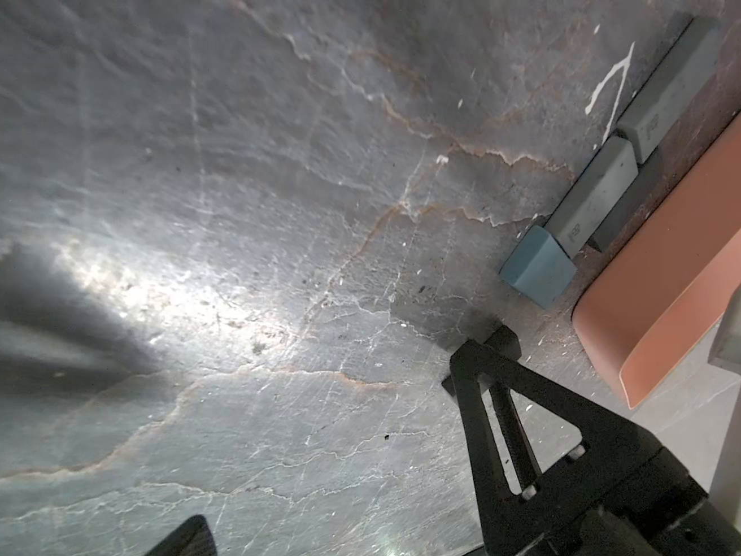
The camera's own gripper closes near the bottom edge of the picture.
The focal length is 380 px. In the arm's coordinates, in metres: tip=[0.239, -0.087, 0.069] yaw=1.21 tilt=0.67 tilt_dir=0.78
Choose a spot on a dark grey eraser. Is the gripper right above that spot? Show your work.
Dark grey eraser: pixel (685, 69)
Going straight down, the gripper lands at: (300, 382)
Error right in the picture ≈ 0.165 m
Error up in the picture ≈ 0.073 m
Picture right, in the arm's axes = (cos(yaw), sin(yaw)) = (cos(1.21), sin(1.21)) = (0.353, 0.936)
Picture up, in the arm's axes = (-sin(yaw), cos(yaw)) = (-0.936, 0.353)
Move = error right × picture right + error up × picture up = 0.165 × (0.353, 0.936) + 0.073 × (-0.936, 0.353) = (-0.010, 0.180) m
Goal = tip + move = (0.239, -0.087) + (-0.010, 0.180) = (0.229, 0.093) m
Distance to move = √((-0.010)² + 0.180²) = 0.180 m
Lined up (within 0.02 m)? 0.180 ≥ 0.02, so no
